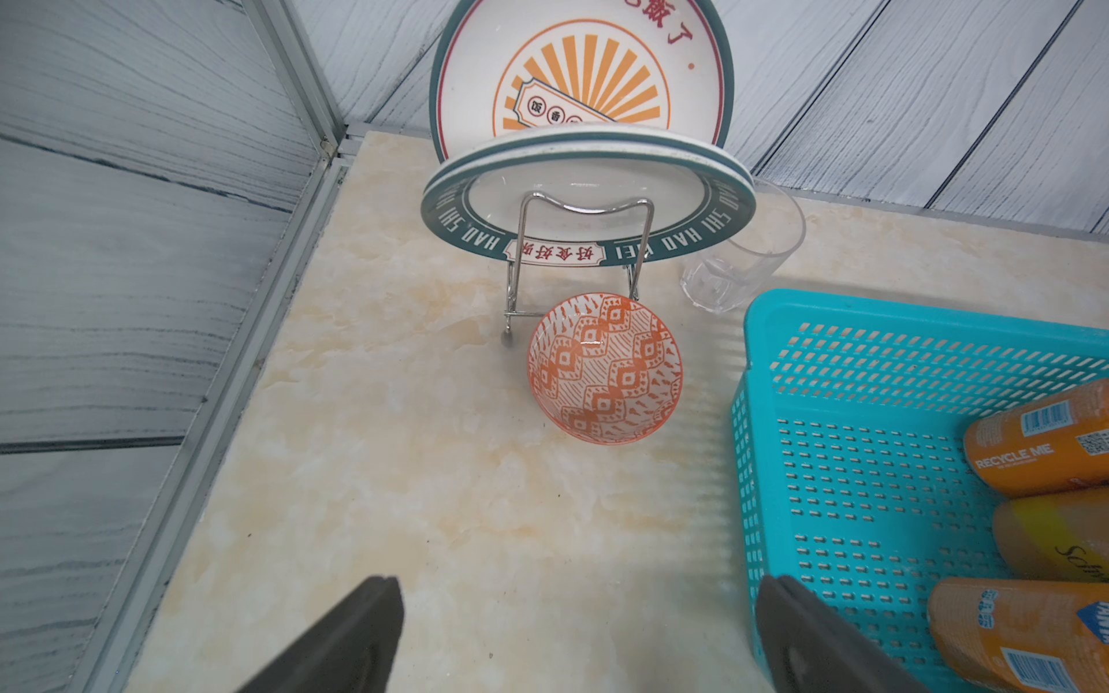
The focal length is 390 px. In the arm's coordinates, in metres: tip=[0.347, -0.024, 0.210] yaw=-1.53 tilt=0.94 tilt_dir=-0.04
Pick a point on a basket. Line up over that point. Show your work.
Basket: pixel (868, 383)
Spot straight below the gripper: (536, 580)
Error right in the picture ~ 0.264 m
Error up in the picture ~ 0.134 m
Picture right, in the arm's axes = (cos(yaw), sin(yaw)) = (cos(-1.53), sin(-1.53)) = (0.041, -0.999)
Picture up, in the arm's axes = (-sin(yaw), cos(yaw)) = (0.999, 0.041)
Move = error right * picture right + error up * picture up = 0.264 * (0.041, -0.999) + 0.134 * (0.999, 0.041) = (0.145, -0.258) m
Goal = tip + move = (0.347, -0.024) + (0.145, -0.258) = (0.492, -0.282) m
Length of the move = sqrt(0.145**2 + (-0.258)**2) = 0.296 m
Lined up before the move (within 0.02 m)? 0.296 >= 0.02, so no
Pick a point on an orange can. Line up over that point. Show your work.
Orange can: pixel (1007, 439)
Spot straight below the gripper: (536, 580)
Error right in the picture ~ 0.365 m
Error up in the picture ~ 0.093 m
Picture right, in the arm's axes = (cos(yaw), sin(yaw)) = (cos(-1.53), sin(-1.53)) = (0.041, -0.999)
Picture up, in the arm's axes = (-sin(yaw), cos(yaw)) = (0.999, 0.041)
Move = error right * picture right + error up * picture up = 0.365 * (0.041, -0.999) + 0.093 * (0.999, 0.041) = (0.108, -0.361) m
Goal = tip + move = (0.347, -0.024) + (0.108, -0.361) = (0.455, -0.385) m
Length of the move = sqrt(0.108**2 + (-0.361)**2) = 0.377 m
Lined up before the move (within 0.02 m)? 0.377 >= 0.02, so no
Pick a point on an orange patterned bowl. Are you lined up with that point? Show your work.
Orange patterned bowl: pixel (602, 352)
Spot straight below the gripper: (536, 580)
Error right in the picture ~ 0.051 m
Error up in the picture ~ 0.162 m
Picture right, in the arm's axes = (cos(yaw), sin(yaw)) = (cos(-1.53), sin(-1.53)) = (0.041, -0.999)
Picture up, in the arm's axes = (-sin(yaw), cos(yaw)) = (0.999, 0.041)
Move = error right * picture right + error up * picture up = 0.051 * (0.041, -0.999) + 0.162 * (0.999, 0.041) = (0.164, -0.044) m
Goal = tip + move = (0.347, -0.024) + (0.164, -0.044) = (0.511, -0.068) m
Length of the move = sqrt(0.164**2 + (-0.044)**2) = 0.170 m
Lined up (within 0.02 m)? 0.170 >= 0.02, so no
